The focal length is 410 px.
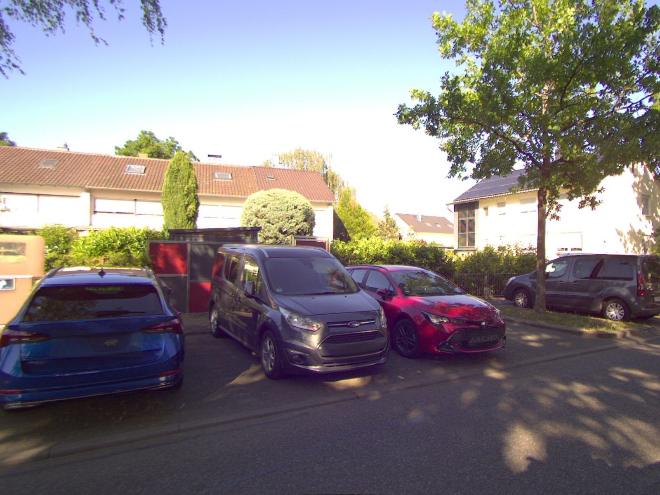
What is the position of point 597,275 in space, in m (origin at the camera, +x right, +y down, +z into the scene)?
(7.28, 0.74, 10.84)

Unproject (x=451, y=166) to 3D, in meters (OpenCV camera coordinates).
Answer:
(3.84, -2.46, 12.77)

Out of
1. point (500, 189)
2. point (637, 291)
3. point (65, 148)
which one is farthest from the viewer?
point (500, 189)

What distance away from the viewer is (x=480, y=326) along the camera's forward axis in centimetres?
624

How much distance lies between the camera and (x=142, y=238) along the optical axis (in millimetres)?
11450

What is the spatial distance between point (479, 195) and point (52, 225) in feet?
92.5

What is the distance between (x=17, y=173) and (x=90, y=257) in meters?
18.9

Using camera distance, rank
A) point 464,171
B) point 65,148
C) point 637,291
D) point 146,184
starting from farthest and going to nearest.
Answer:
point 65,148 > point 146,184 > point 464,171 > point 637,291

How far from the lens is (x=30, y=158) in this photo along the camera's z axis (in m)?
25.6

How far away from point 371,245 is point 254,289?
7469 mm

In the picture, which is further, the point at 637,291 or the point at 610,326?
the point at 637,291

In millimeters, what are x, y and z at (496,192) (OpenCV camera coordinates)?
(12846, -4054, 30887)

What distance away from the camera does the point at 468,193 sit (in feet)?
112

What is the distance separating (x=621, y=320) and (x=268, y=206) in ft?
45.3

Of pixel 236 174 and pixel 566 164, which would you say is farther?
pixel 236 174

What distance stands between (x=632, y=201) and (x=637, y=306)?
22627 millimetres

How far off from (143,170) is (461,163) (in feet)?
71.7

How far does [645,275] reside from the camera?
1026 centimetres

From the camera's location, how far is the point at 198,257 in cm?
1054

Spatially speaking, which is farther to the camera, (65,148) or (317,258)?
(65,148)

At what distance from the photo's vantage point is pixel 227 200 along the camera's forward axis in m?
27.0

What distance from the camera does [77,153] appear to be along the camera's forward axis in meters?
27.5

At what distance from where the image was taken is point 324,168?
1561 inches
